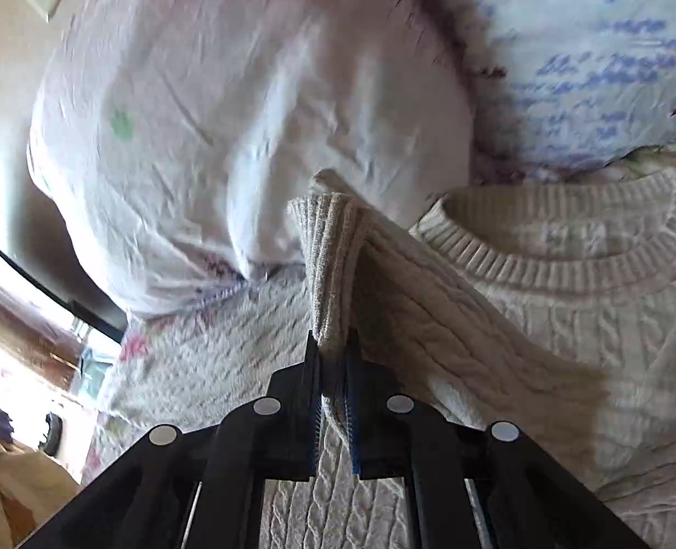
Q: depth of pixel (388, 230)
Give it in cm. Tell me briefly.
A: The z-distance from the camera to pixel (388, 230) is 13.5 centimetres.
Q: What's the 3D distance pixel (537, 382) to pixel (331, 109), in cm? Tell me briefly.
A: Measured point to point, pixel (537, 382) and pixel (331, 109) are 17.9 centimetres apart.
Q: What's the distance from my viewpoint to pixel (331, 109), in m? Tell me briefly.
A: The distance between the lens and pixel (331, 109) is 0.172 metres.
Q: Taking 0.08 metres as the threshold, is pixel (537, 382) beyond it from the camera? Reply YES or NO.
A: YES
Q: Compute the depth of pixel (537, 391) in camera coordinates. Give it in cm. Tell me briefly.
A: The estimated depth of pixel (537, 391) from the camera is 13.6 centimetres.
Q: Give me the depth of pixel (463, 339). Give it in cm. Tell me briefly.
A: Pixel (463, 339) sits 13.9 centimetres from the camera.
